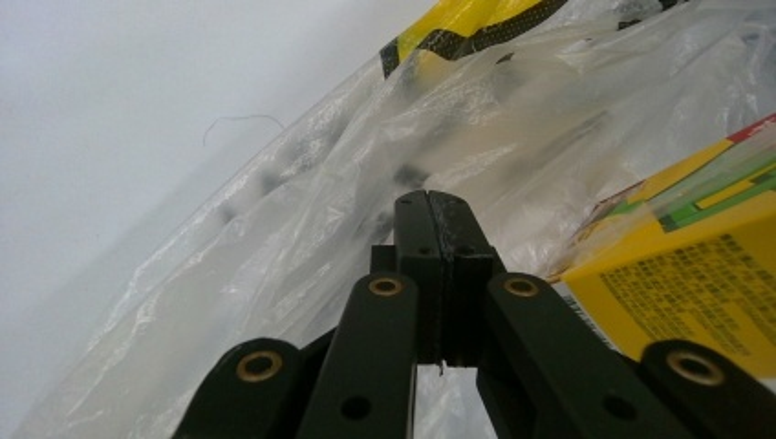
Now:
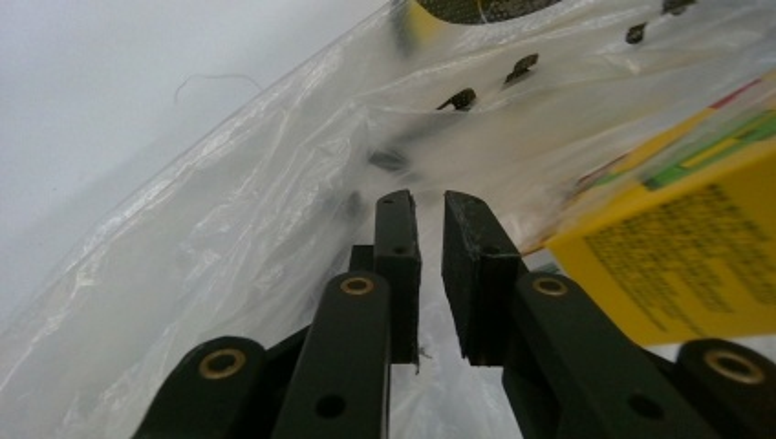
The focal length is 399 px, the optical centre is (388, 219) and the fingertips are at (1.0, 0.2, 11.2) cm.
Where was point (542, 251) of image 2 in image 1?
[559, 283]
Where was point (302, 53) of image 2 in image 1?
[321, 91]
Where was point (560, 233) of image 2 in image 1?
[577, 265]
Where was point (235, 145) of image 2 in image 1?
[262, 178]
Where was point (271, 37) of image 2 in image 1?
[292, 76]
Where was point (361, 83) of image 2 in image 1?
[373, 112]
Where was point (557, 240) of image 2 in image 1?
[573, 273]
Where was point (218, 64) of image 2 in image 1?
[243, 106]
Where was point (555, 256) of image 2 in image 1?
[570, 289]
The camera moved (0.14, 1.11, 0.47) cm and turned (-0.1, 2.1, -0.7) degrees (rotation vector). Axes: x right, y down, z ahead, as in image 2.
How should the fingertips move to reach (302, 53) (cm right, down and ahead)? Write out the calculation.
In image 1: (321, 91)
Lens distortion: small
With the camera's turn undone = (321, 91) rotated by (0.1, -2.1, 0.7) degrees = (307, 88)
Shift in y = 88 - 53 = 35 px
Pixels from centre = 88 - 219 = -131 px
Depth = (focal length * move down - pixels from centre * move ahead) / shift = (399 * 1.11 - (-131) * 0.47) / 35 = (442.89 - (-61.57)) / 35 = 504.46 / 35 = 14.4 cm
Right of the camera = (x - centre x) * depth / focal length = (302 - 388) * 14.4 / 399 = -3.1 cm
Down from the camera = (y - centre y) * depth / focal length = (53 - 219) * 14.4 / 399 = -6.0 cm
Offset = (right, down, depth) - fingertips = (-3.1, -6.0, 14.4) - (1.0, 0.2, 11.2) = (-4.1, -6.2, 3.2) cm
Between the fingers? no
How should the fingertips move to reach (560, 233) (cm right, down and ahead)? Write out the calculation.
In image 1: (577, 265)
Lens distortion: small
With the camera's turn undone = (577, 265) rotated by (0.1, -2.1, 0.7) degrees = (559, 266)
Shift in y = 266 - 233 = 33 px
Pixels from centre = 266 - 219 = 47 px
Depth = (focal length * move down - pixels from centre * move ahead) / shift = (399 * 1.11 - 47 * 0.47) / 33 = (442.89 - 22.09) / 33 = 420.8 / 33 = 12.8 cm
Right of the camera = (x - centre x) * depth / focal length = (560 - 388) * 12.8 / 399 = 5.5 cm
Down from the camera = (y - centre y) * depth / focal length = (233 - 219) * 12.8 / 399 = 0.4 cm
Offset = (right, down, depth) - fingertips = (5.5, 0.4, 12.8) - (1.0, 0.2, 11.2) = (4.5, 0.2, 1.6) cm
Between the fingers? maybe
